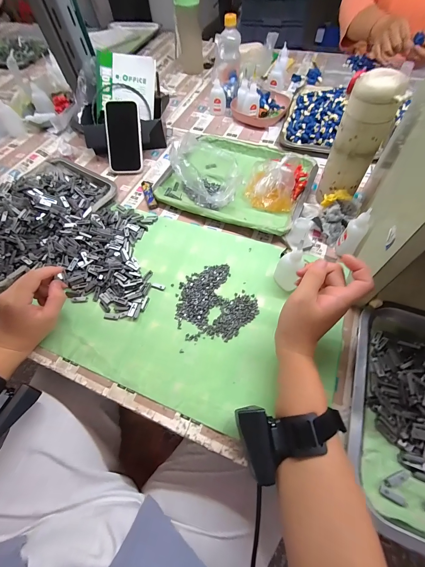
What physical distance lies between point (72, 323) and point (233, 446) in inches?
11.84

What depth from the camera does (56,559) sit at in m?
0.261

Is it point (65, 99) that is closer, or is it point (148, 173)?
point (148, 173)

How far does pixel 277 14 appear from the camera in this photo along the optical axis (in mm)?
1654

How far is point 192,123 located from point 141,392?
0.712 m

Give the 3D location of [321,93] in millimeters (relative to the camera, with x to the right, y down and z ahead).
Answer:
(299, -521, 676)

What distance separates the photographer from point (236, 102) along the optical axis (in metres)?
0.671

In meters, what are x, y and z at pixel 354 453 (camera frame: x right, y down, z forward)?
(0.157, 0.187, 0.271)

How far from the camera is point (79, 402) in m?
0.420

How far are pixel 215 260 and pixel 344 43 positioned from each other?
1029mm

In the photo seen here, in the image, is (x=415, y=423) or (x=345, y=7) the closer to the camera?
(x=415, y=423)

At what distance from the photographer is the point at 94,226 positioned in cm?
46.1

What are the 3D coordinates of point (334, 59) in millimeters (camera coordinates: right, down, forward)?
(436, -800, 879)

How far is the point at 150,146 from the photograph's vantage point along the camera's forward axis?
0.611 meters

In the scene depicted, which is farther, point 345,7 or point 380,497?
point 345,7

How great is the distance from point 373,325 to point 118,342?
378 millimetres

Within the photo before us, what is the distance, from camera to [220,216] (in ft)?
1.536

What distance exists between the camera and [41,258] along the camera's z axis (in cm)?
43.3

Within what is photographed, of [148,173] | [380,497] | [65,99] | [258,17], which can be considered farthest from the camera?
[258,17]

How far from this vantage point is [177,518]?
34.7cm

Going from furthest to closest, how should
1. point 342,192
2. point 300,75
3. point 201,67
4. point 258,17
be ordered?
point 258,17 → point 201,67 → point 300,75 → point 342,192

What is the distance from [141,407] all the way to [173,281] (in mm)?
195

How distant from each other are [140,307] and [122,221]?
0.193 m
